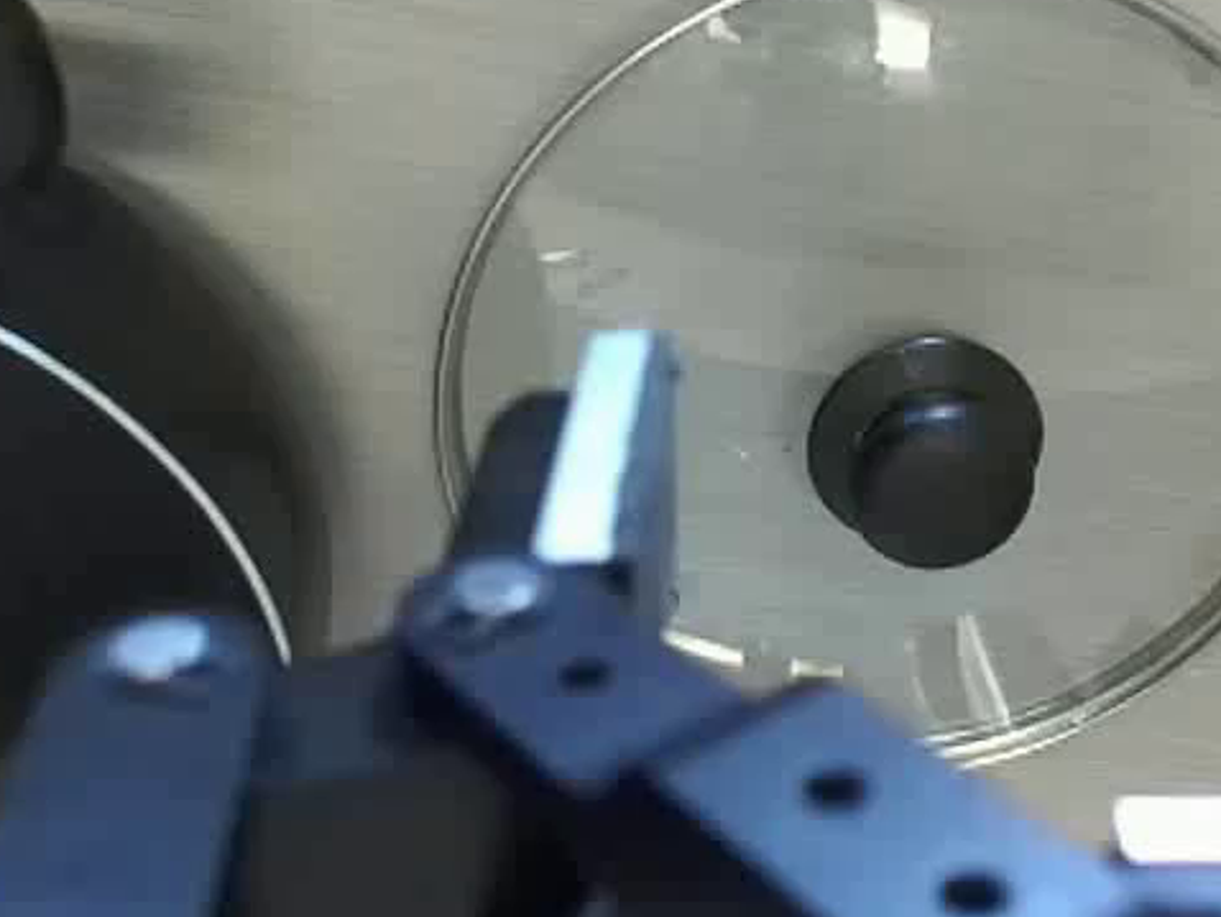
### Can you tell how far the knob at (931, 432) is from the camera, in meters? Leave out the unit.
0.480

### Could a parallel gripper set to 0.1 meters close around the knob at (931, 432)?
yes

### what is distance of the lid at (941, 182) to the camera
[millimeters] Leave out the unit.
483

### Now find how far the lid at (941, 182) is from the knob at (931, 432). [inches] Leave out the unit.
2.5

